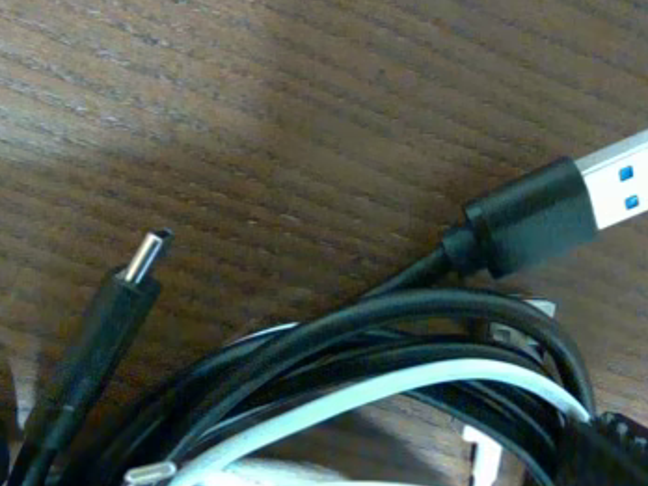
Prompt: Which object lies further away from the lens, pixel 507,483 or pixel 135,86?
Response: pixel 507,483

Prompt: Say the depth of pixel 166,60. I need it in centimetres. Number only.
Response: 8.8

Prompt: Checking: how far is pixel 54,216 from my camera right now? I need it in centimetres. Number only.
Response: 8.9

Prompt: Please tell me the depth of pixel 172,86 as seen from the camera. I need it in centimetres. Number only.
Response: 8.9

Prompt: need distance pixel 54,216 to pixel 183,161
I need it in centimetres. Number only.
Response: 2.1

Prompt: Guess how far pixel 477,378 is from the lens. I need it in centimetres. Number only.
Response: 9.7

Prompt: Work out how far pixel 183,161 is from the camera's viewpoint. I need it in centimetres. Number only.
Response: 9.2

